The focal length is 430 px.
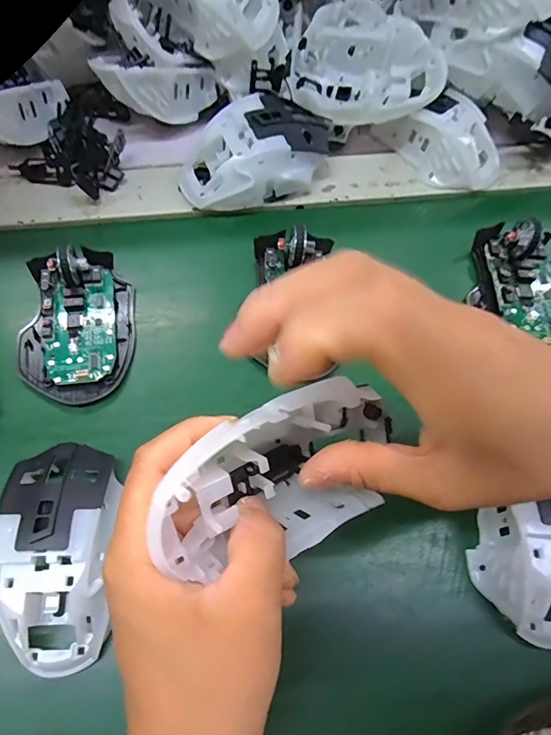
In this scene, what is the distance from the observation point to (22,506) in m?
0.196

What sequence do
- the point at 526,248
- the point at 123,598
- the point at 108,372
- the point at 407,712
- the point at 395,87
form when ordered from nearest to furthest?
1. the point at 123,598
2. the point at 407,712
3. the point at 108,372
4. the point at 526,248
5. the point at 395,87

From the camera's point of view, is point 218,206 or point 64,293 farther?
point 218,206

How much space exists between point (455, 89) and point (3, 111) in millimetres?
348

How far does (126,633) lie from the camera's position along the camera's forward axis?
4.98 inches

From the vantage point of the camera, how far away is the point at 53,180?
13.80 inches

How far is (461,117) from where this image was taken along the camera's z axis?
0.391 metres

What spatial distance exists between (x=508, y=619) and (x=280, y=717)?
0.433 ft

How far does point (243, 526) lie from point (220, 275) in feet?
0.874

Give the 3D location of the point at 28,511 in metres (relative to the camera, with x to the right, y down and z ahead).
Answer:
(-0.124, 0.073, 0.194)

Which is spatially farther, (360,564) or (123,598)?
(360,564)

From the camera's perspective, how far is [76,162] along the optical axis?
34.8 cm

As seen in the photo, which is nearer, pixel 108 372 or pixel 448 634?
pixel 448 634

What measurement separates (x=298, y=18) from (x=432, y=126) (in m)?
0.150

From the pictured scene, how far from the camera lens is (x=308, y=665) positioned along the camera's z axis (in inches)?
8.16

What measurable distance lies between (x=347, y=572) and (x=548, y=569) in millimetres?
97

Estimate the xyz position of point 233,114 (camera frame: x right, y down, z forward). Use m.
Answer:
(-0.034, -0.173, 0.343)

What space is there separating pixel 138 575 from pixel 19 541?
9.2 centimetres

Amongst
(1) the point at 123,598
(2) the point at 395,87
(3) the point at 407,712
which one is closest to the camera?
(1) the point at 123,598

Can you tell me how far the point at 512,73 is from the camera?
1.270 ft

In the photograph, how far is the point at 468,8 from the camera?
0.379 metres

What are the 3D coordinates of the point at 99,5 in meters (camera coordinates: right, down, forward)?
(-0.131, -0.253, 0.350)

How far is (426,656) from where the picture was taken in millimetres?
220
